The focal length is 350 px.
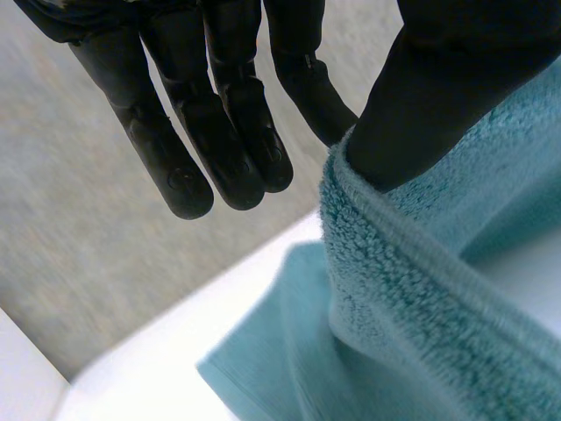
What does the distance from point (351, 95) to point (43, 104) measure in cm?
55.8

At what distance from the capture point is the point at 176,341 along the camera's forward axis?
497mm

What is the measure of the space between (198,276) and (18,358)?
0.947 ft

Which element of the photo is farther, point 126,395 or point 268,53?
point 268,53

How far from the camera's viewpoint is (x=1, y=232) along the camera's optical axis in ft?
1.78

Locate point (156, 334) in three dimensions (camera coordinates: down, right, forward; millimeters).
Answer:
(198, -204, 560)

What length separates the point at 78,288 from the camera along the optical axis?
1.917 ft

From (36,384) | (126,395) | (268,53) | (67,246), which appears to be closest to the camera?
(126,395)

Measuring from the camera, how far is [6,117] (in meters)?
0.53

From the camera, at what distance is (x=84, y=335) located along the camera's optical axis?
594mm

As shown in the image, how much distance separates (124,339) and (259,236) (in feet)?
1.01

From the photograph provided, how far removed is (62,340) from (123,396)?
22.8 centimetres

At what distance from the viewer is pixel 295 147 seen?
27.00 inches

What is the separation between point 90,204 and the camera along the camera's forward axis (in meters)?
0.58

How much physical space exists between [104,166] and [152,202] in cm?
9.7

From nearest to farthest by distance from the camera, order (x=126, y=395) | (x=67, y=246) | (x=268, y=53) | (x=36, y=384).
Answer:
(x=126, y=395) → (x=36, y=384) → (x=67, y=246) → (x=268, y=53)

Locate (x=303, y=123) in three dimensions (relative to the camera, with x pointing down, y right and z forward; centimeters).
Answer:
(-18.0, 4.5, 68.7)

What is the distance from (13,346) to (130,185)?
296 mm

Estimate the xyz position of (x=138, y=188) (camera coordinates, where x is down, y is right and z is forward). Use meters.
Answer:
(-0.044, -0.250, 0.600)

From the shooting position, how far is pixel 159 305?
2.063 ft

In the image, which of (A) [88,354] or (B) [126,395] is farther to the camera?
(A) [88,354]

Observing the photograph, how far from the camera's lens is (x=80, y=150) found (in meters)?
0.57
